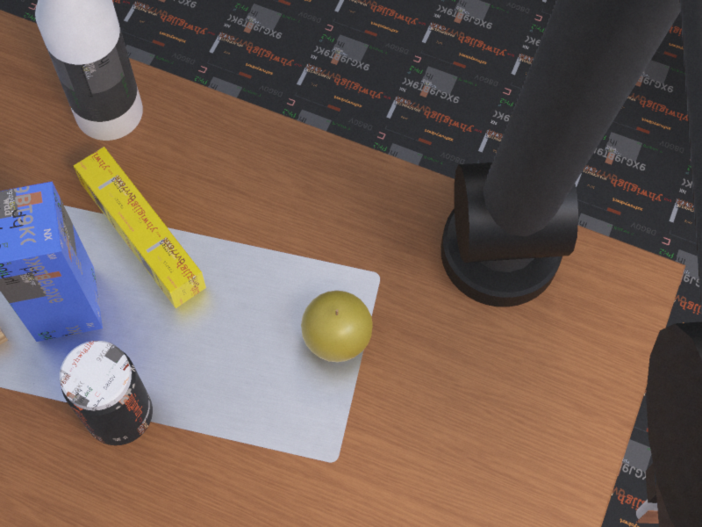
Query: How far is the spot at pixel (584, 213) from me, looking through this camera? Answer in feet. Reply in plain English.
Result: The camera depth at the spot at pixel (584, 213) is 6.6 feet.
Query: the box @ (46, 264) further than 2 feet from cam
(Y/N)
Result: Y
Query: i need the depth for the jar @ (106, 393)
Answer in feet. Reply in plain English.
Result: From the viewpoint of this photo, the jar @ (106, 393) is 3.3 feet away.
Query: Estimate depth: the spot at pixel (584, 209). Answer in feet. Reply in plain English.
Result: The spot at pixel (584, 209) lies at roughly 6.7 feet from the camera.
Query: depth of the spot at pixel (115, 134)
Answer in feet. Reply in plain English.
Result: Measured from the camera, the spot at pixel (115, 134) is 4.1 feet away.
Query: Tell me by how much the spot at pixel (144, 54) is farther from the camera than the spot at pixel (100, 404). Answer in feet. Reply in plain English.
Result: The spot at pixel (144, 54) sits deeper in the scene than the spot at pixel (100, 404), by 3.8 feet.
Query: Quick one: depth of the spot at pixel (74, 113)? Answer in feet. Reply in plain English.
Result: The range from the camera to the spot at pixel (74, 113) is 4.0 feet.
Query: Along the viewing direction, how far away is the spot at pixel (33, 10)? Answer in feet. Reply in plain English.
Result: Looking through the camera, the spot at pixel (33, 10) is about 7.2 feet away.
